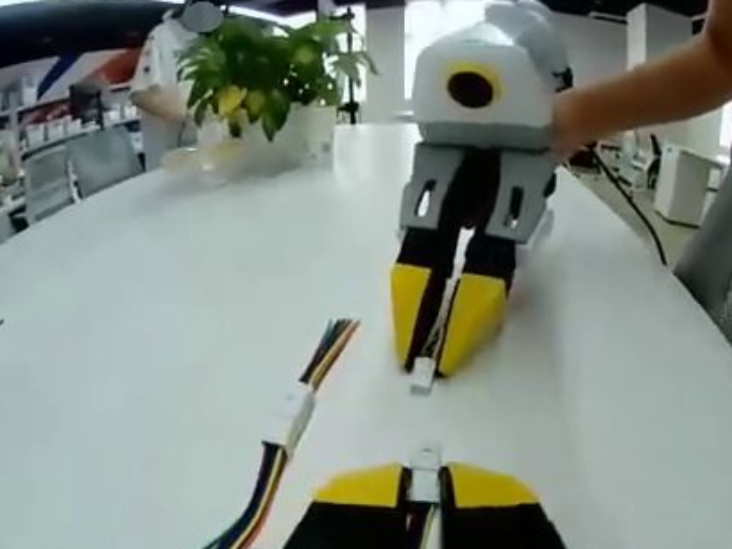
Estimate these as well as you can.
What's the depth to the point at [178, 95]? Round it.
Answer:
1.19 m
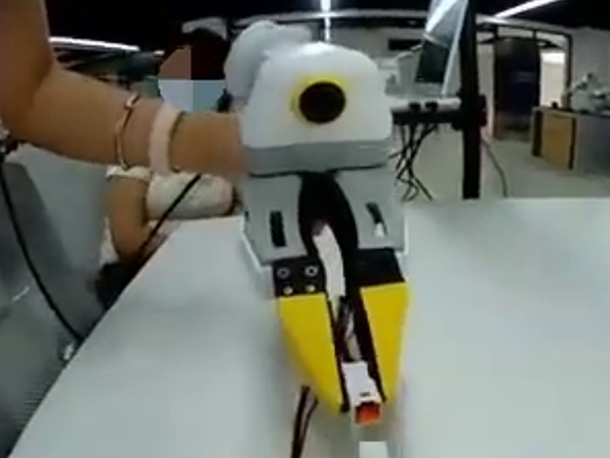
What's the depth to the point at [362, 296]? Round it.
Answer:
0.17 m
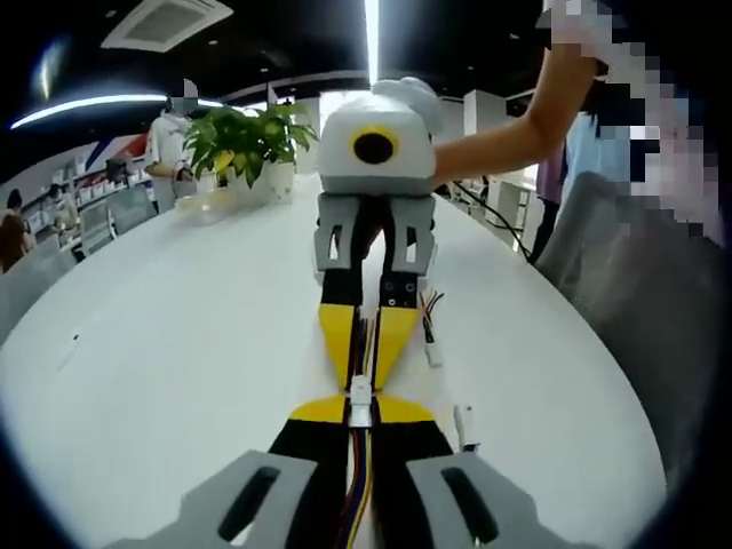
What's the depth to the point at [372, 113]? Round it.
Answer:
0.11 m
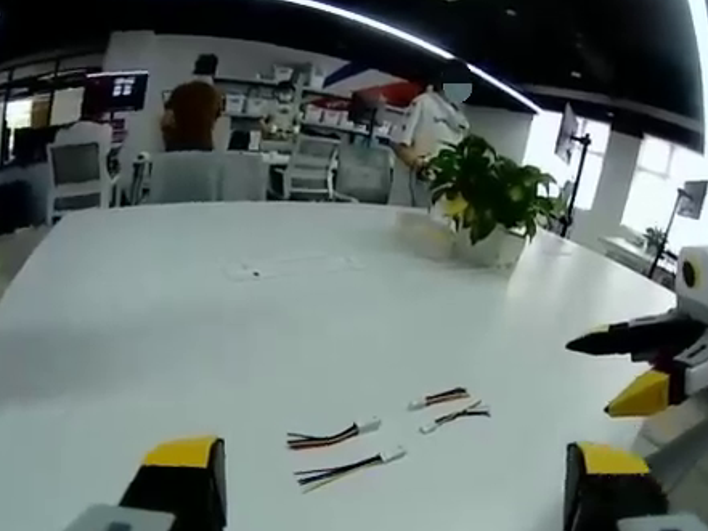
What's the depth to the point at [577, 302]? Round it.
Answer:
0.72 m
